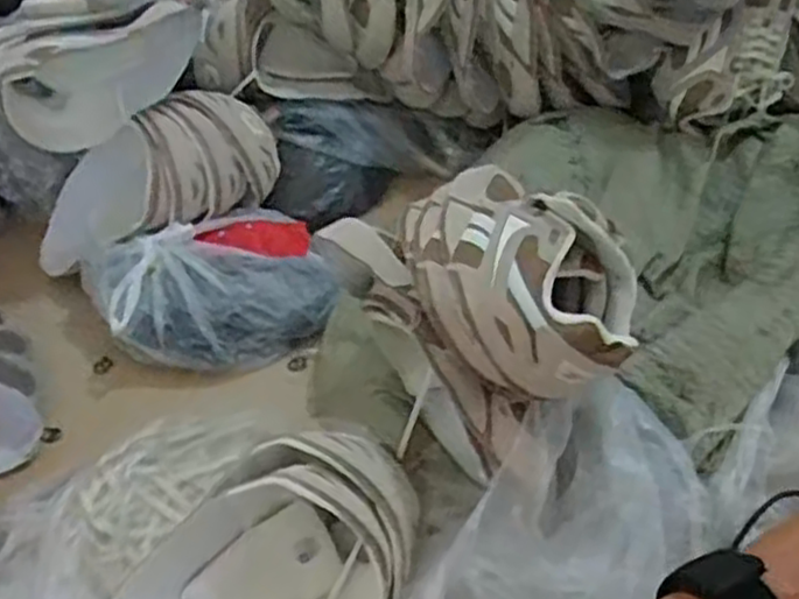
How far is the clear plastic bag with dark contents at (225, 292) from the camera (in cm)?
97.6
